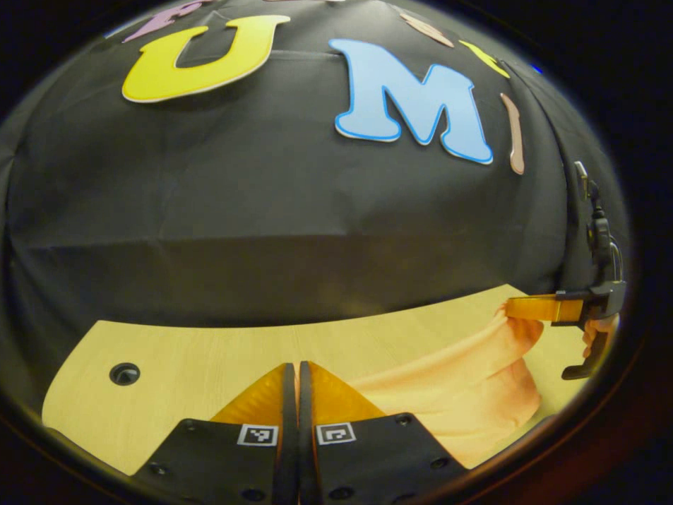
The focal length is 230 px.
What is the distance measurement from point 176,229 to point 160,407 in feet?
1.054

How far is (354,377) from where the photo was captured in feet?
0.982

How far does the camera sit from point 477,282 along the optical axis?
0.593 meters

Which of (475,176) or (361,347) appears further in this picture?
(475,176)

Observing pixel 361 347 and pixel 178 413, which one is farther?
pixel 361 347

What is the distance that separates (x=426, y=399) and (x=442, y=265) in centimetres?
35.1

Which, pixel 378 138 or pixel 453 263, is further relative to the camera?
pixel 453 263

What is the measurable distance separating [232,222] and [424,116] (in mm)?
474

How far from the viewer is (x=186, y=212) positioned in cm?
30.1

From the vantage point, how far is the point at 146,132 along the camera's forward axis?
0.236 m

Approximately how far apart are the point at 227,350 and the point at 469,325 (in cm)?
51.4

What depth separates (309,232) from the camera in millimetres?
368

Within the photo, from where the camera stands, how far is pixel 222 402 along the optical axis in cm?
20.8

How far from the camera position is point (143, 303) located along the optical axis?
31.4 cm

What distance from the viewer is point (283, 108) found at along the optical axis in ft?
1.033

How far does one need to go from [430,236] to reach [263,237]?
1.129 ft

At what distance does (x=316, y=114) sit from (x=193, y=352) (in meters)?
0.521

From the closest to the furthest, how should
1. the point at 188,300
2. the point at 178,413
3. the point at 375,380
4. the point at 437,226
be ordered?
the point at 178,413 < the point at 375,380 < the point at 188,300 < the point at 437,226

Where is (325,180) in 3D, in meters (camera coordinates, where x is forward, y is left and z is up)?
(0.362, 0.015, 0.137)

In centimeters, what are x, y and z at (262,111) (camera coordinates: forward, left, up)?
(30.5, 11.3, 27.9)

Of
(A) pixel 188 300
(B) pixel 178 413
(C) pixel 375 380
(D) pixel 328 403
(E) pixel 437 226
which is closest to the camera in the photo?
(D) pixel 328 403

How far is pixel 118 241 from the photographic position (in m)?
0.264

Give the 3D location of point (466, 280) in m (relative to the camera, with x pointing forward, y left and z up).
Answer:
(0.569, -0.378, -0.084)
